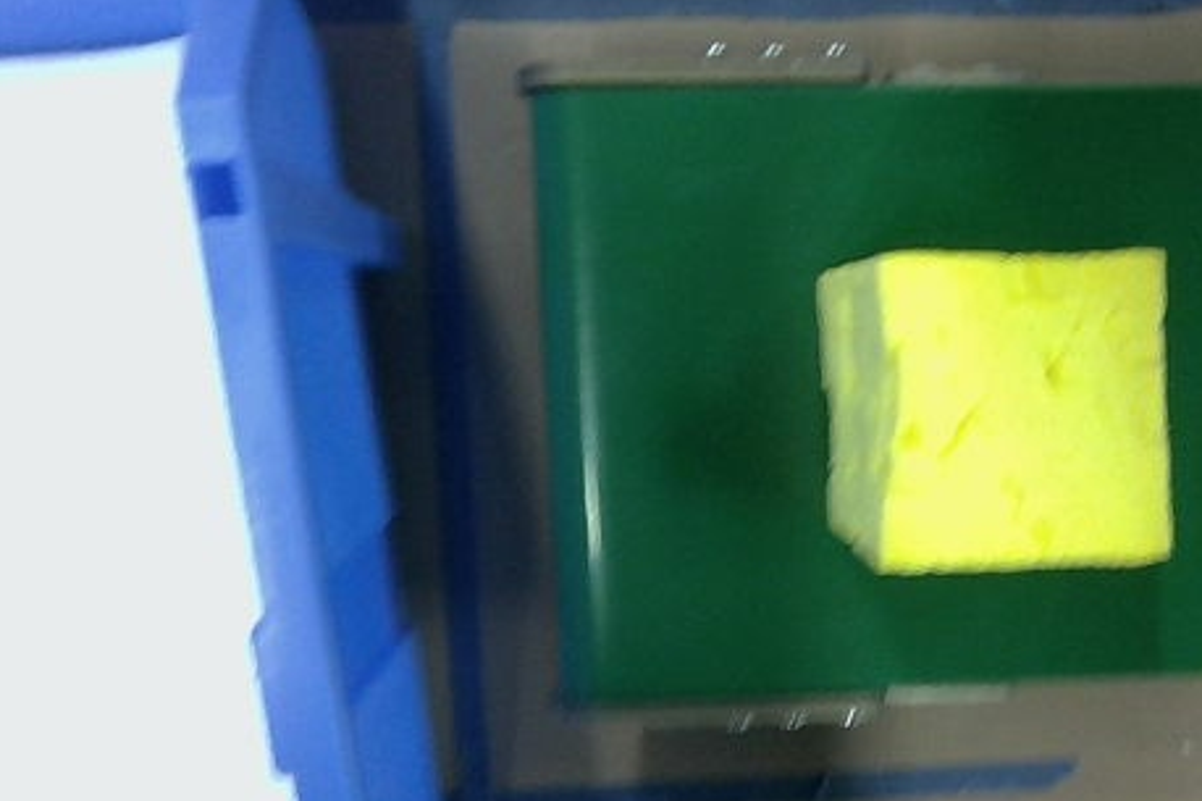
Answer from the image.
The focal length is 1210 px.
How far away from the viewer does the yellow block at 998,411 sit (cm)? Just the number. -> 25.4
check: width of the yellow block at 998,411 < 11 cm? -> Yep.
